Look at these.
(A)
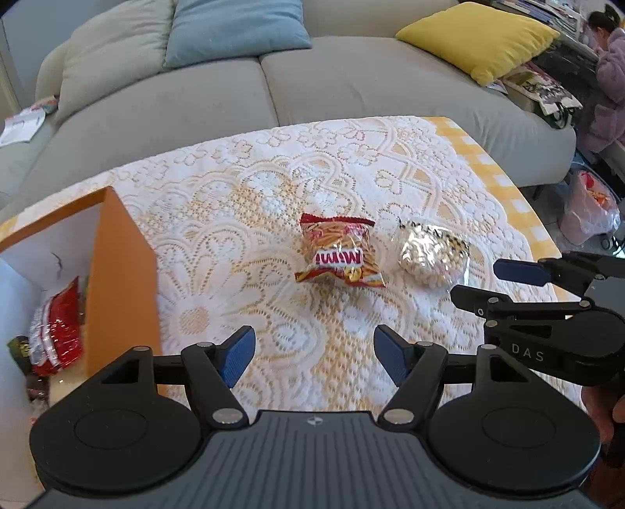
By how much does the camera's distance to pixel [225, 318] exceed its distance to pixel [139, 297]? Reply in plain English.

The front-to-back separation from pixel [139, 297] back to pixel [225, 318] is 1.5 in.

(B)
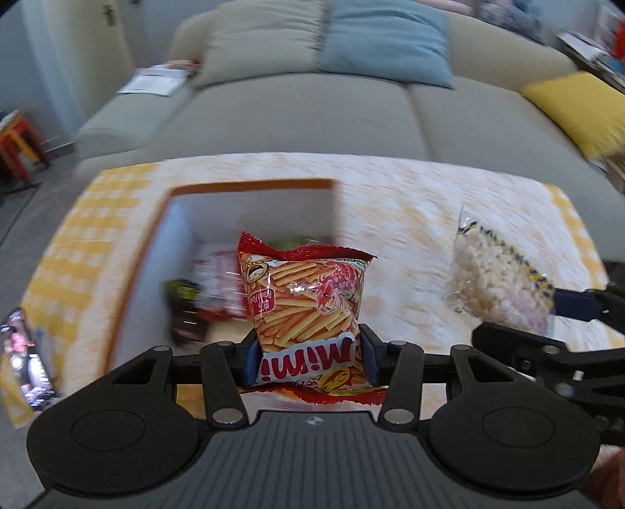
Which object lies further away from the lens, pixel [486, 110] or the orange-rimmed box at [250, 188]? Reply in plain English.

When pixel [486, 110] and the orange-rimmed box at [250, 188] are compared by camera distance, the farther is pixel [486, 110].

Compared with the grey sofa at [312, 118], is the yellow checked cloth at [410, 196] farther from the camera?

No

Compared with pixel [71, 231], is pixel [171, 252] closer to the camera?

Yes

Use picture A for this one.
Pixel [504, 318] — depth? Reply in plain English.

The z-distance from the camera to pixel [504, 318] is 5.9 in.

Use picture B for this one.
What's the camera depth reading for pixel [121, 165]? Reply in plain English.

The distance between the camera and pixel [121, 165] comes out to 24.4 in.

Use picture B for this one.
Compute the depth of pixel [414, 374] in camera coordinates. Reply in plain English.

Seen from the camera, pixel [414, 374] lies at a depth of 3.1 in.

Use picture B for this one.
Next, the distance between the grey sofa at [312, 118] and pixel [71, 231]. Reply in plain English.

A straight line from the grey sofa at [312, 118] to pixel [71, 231] would be 24.0 in long.

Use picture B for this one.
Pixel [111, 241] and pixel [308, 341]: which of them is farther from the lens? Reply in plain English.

Given pixel [111, 241] and pixel [308, 341], the farther one from the lens is pixel [111, 241].

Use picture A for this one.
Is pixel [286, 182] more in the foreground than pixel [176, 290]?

No

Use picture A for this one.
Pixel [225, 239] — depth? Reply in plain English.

The range from the camera to pixel [225, 239] is 12.7 in.

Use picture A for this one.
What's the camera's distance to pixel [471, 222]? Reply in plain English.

In camera coordinates, pixel [471, 222] has a depth of 13.3 in.

